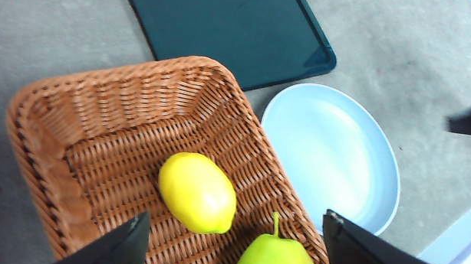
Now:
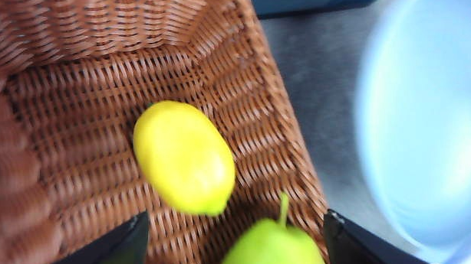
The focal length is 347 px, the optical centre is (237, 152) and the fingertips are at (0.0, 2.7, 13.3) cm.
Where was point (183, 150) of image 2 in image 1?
[196, 184]
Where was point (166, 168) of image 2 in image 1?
[185, 198]
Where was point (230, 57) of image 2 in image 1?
[224, 119]
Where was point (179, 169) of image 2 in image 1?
[194, 198]
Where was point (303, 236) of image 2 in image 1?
[293, 241]
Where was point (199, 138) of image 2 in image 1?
[208, 175]
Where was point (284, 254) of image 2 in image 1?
[280, 254]
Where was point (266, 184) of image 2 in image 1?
[262, 210]
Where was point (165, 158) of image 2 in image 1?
[184, 191]
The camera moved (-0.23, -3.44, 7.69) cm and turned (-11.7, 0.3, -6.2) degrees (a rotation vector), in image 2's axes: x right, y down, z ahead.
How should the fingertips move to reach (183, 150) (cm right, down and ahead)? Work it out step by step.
Same point in image 1: (196, 184)
Lens distortion: small
Without the rotation = (196, 184) rotated by (11.7, -0.3, 6.2) degrees = (195, 108)
Disparity in y = 108 - 150 = -42 px
Pixels from centre = 108 - 152 = -44 px
Depth = (focal length · move down - pixels from centre · move ahead) / disparity = (347 · (-3.44) - (-44) · 7.69) / (-42) = (-1193.68 - (-338.36)) / (-42) = -855.32 / (-42) = 20.4 cm
Right of the camera = (x - centre x) · depth / focal length = (183 - 237) · 20.4 / 347 = -3.2 cm
Down from the camera = (y - centre y) · depth / focal length = (150 - 152) · 20.4 / 347 = -0.1 cm
Offset = (right, down, depth) - fingertips = (-3.2, -0.1, 20.4) - (0.0, 2.7, 13.3) = (-3.2, -2.8, 7.1) cm
Between the fingers? no
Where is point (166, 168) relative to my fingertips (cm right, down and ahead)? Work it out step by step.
Same point in image 1: (185, 198)
Lens distortion: small
Without the rotation = (185, 198) rotated by (11.7, -0.3, 6.2) degrees = (183, 121)
Disparity in y = 121 - 168 = -47 px
Pixels from centre = 121 - 152 = -31 px
Depth = (focal length · move down - pixels from centre · move ahead) / disparity = (347 · (-3.44) - (-31) · 7.69) / (-47) = (-1193.68 - (-238.39)) / (-47) = -955.29 / (-47) = 20.3 cm
Right of the camera = (x - centre x) · depth / focal length = (166 - 237) · 20.3 / 347 = -4.2 cm
Down from the camera = (y - centre y) · depth / focal length = (168 - 152) · 20.3 / 347 = 0.9 cm
Offset = (right, down, depth) - fingertips = (-4.2, 0.9, 20.3) - (0.0, 2.7, 13.3) = (-4.2, -1.8, 7.0) cm
Between the fingers? no
